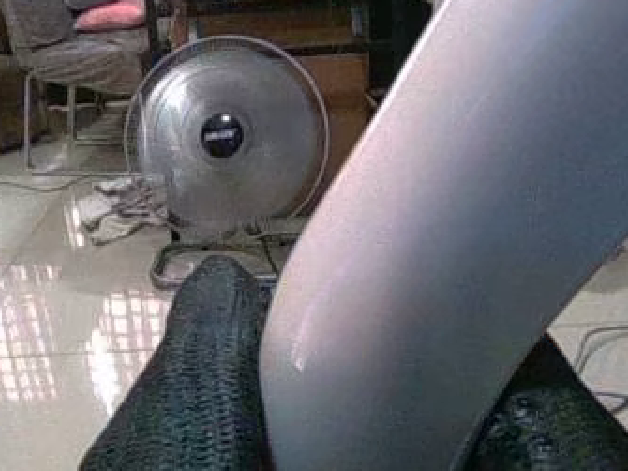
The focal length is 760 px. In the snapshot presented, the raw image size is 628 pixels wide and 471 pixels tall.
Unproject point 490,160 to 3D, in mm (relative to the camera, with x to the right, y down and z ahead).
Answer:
(14, -6, 61)

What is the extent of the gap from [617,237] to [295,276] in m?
0.028

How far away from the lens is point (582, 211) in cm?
6.2

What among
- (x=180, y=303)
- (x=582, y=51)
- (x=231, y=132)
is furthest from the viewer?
(x=231, y=132)

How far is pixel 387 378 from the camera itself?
0.209 feet

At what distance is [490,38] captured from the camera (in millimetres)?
61

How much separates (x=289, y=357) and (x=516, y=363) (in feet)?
0.064

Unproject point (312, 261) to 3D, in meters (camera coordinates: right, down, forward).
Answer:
(0.000, 0.002, 0.069)

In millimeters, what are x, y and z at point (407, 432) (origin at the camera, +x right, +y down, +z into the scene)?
(8, 17, 65)

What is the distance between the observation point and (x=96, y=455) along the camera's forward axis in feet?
0.289

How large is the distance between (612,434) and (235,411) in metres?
0.032

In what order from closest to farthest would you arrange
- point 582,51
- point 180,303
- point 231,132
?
point 582,51
point 180,303
point 231,132

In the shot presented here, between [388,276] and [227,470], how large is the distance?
0.066 feet

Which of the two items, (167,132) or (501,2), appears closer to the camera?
(501,2)

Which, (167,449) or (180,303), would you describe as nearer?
(167,449)

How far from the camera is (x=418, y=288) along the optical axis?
0.206ft

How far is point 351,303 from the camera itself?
0.212ft

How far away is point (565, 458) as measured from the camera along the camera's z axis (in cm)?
6.1

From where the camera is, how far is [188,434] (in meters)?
0.062

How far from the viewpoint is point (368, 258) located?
6.4 centimetres
